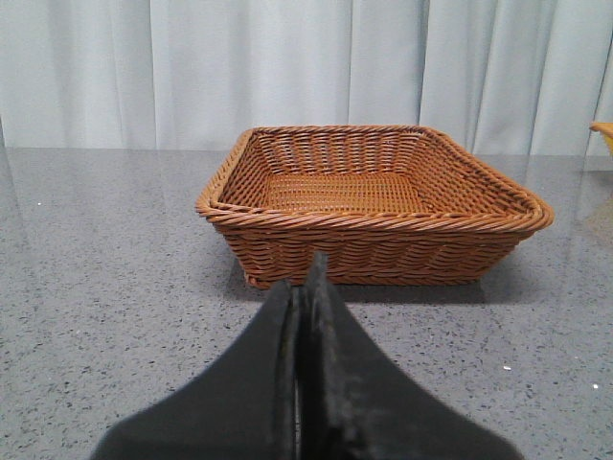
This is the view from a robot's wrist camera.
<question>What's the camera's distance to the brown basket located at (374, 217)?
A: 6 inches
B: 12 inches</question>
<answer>B</answer>
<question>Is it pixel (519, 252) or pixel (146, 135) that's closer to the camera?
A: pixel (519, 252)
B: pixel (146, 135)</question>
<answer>A</answer>
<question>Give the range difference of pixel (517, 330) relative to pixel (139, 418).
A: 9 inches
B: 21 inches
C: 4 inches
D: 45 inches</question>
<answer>A</answer>
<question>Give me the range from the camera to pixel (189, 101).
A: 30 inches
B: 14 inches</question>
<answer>A</answer>
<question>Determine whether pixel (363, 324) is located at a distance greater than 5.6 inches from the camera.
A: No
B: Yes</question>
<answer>B</answer>
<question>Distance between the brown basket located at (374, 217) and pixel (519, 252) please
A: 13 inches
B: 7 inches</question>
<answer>B</answer>
